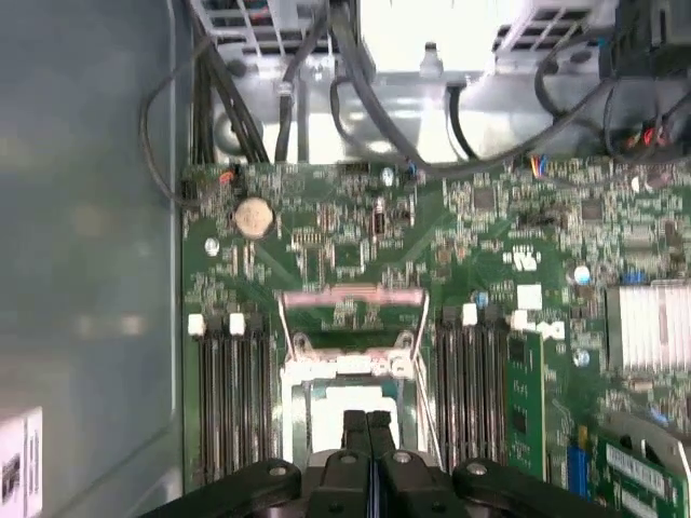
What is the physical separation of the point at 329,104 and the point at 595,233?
16.3 cm

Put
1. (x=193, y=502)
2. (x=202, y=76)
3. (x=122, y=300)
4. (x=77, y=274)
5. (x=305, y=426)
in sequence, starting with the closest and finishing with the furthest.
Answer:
(x=193, y=502) → (x=77, y=274) → (x=122, y=300) → (x=305, y=426) → (x=202, y=76)

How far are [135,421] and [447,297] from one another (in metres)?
0.16

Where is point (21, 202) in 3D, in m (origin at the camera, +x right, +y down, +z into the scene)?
(-0.089, -0.017, 0.117)

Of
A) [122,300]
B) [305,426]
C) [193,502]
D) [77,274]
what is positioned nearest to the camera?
[193,502]

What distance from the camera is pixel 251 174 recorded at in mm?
230

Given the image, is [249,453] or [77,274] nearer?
[77,274]

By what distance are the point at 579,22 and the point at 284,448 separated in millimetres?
264

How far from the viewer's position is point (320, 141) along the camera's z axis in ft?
0.80

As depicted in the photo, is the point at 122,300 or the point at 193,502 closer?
the point at 193,502

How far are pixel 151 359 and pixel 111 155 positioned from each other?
0.09 meters

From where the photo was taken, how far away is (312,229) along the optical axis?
229mm

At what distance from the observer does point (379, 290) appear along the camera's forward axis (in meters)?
0.23

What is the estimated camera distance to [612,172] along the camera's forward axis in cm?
23.0

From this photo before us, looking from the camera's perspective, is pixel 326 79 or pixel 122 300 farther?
pixel 326 79

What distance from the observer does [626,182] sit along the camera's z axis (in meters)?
0.23

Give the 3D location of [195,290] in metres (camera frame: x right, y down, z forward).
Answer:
(-0.078, 0.014, 0.228)

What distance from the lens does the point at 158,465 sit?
0.656ft

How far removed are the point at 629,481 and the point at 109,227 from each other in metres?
0.24

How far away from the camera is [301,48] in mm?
226

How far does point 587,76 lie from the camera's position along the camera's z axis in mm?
248

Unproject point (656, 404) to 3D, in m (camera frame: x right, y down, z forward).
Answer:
(0.166, 0.074, 0.224)

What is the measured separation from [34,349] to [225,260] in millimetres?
112
